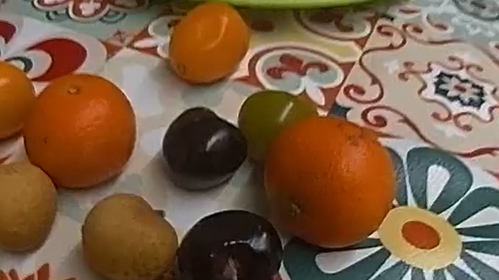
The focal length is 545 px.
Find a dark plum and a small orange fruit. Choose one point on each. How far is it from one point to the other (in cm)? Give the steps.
Dark plum: at (231, 257), depth ~ 14.8 cm
Small orange fruit: at (210, 40), depth ~ 21.3 cm
Offset across the image ~ 7.4 cm
Depth offset = 21.3 - 14.8 = 6.5 cm
Straight-line distance = sqrt(offset across the image**2 + depth offset**2) = sqrt(7.4**2 + 6.5**2) = 9.8 cm
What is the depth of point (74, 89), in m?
0.172
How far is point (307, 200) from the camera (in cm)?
15.5
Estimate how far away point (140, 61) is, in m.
0.239
